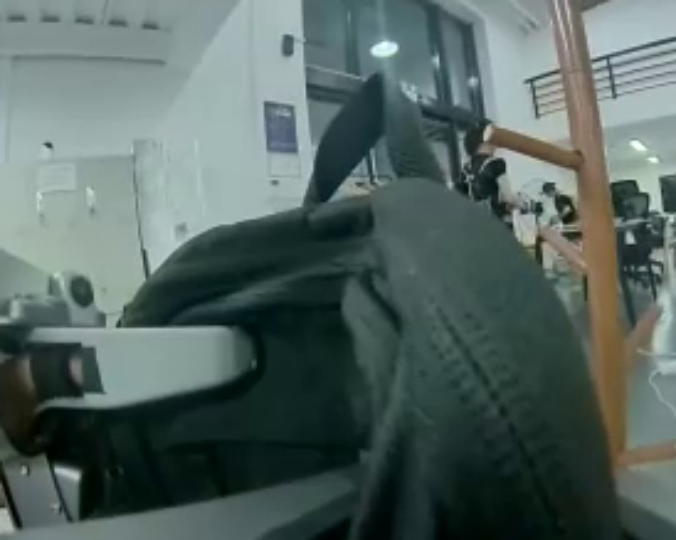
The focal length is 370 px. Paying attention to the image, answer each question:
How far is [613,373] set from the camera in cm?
28.9

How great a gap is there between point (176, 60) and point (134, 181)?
0.95 meters

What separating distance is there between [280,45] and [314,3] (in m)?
1.07

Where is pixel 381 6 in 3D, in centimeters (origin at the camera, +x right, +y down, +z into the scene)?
(34.8, -350.0, 442.0)

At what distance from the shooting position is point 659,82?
147.52 inches

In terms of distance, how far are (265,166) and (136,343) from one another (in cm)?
324.7

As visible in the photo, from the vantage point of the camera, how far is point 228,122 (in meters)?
3.04

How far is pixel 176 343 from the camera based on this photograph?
0.499 feet

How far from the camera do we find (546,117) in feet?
17.72

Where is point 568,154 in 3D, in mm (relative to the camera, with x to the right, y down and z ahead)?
(203, -111, 285)

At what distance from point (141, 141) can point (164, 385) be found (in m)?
2.83

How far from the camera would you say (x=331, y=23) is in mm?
3981

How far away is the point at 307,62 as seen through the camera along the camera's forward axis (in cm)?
378.0

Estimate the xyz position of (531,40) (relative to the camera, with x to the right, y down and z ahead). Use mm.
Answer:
(3130, -4189, 5355)

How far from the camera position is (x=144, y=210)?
248.4cm

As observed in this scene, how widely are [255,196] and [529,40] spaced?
5.69 meters

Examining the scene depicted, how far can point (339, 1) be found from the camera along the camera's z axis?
4034mm
